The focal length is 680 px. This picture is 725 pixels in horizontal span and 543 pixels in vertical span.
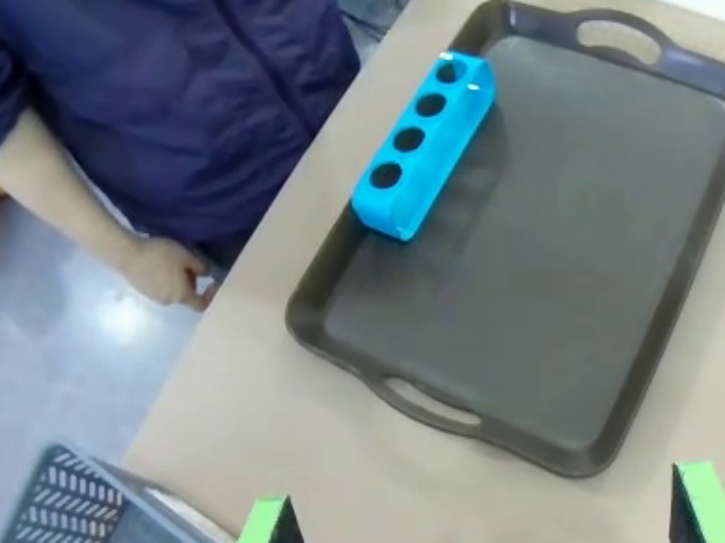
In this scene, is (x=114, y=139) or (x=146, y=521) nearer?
(x=146, y=521)

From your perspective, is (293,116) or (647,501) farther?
(293,116)

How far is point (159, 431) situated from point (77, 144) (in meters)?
0.311

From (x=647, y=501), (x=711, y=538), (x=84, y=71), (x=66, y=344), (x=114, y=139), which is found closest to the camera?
(x=711, y=538)

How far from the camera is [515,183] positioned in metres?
0.569

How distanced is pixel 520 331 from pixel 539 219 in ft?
0.325

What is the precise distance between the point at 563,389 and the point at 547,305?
0.069 metres

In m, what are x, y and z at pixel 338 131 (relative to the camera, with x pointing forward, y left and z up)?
(0.655, 0.025, 0.137)

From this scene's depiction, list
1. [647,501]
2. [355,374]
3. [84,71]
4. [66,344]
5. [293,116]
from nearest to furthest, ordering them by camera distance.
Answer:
[647,501] < [355,374] < [84,71] < [293,116] < [66,344]

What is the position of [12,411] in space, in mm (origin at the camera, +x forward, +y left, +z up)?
(1807, 1053, -399)

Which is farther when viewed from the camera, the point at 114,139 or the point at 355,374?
the point at 114,139

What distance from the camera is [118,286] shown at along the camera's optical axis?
73.42 inches

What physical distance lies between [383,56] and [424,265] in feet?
0.820

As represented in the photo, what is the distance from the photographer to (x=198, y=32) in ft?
1.994

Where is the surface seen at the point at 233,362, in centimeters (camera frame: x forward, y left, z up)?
(58.5, 11.4, -7.9)

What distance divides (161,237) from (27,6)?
34.3 centimetres

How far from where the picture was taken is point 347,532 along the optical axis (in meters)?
0.494

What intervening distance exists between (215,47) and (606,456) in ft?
1.652

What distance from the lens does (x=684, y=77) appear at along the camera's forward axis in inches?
22.03

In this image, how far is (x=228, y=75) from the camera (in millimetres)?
647

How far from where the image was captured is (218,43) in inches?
24.72

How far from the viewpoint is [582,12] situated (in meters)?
0.593

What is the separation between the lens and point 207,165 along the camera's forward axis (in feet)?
2.263
